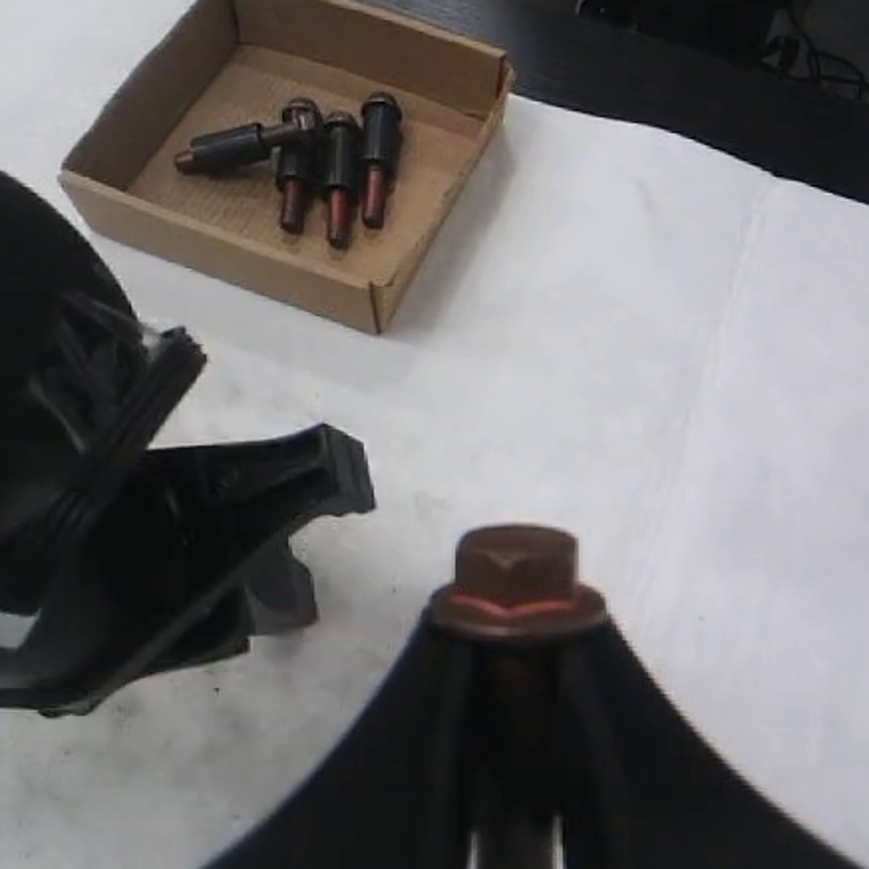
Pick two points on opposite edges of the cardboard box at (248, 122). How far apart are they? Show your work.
Real size ≈ 16.7 cm
Endpoints: (128, 78), (456, 200)
Apparent size = √((456 − 128)² + (200 − 78)²) = 350 px
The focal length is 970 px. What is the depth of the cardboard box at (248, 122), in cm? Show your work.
Distance = focal length × real size / apparent size = 970 × 16.7 / 350 = 46.3 cm
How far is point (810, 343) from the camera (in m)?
0.458
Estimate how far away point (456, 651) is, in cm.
10.1
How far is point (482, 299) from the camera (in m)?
0.460
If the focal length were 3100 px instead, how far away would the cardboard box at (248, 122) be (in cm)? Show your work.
Distance = focal length × real size / apparent size = 3100 × 16.7 / 350 = 147.9 cm
